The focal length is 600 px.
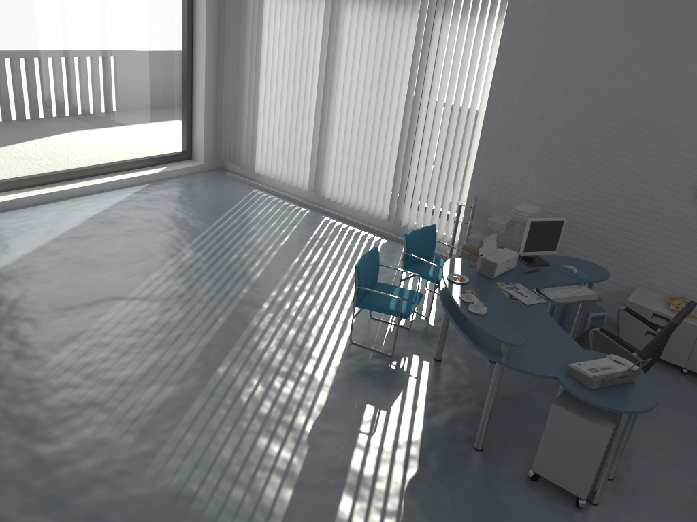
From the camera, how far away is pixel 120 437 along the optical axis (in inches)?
150

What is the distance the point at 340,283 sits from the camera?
6.12 m

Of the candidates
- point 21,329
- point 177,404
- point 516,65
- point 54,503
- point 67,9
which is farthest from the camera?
point 67,9

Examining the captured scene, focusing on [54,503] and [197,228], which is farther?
[197,228]

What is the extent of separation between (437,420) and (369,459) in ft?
2.21

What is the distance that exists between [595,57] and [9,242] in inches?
234

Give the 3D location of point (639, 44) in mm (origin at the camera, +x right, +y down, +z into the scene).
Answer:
(2521, -1878, 5230)

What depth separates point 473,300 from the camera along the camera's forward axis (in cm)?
410

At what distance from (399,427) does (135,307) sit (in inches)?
100

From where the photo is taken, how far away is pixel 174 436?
153 inches

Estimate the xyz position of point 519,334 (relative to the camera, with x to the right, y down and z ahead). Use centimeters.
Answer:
(106, 46, 376)

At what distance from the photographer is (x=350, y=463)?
3.84 meters

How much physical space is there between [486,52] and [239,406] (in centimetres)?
433

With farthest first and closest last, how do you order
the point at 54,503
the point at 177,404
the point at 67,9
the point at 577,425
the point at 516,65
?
the point at 67,9 > the point at 516,65 > the point at 177,404 > the point at 577,425 > the point at 54,503

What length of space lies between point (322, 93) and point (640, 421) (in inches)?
204

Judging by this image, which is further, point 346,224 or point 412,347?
point 346,224

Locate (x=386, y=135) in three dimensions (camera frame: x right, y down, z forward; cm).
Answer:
(45, -148, 711)

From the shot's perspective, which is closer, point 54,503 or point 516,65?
point 54,503

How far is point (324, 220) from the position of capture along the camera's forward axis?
768cm

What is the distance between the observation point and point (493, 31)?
21.5 ft

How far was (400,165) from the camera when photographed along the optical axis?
23.6 feet

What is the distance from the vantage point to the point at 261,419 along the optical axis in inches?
162

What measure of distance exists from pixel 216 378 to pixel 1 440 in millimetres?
1401
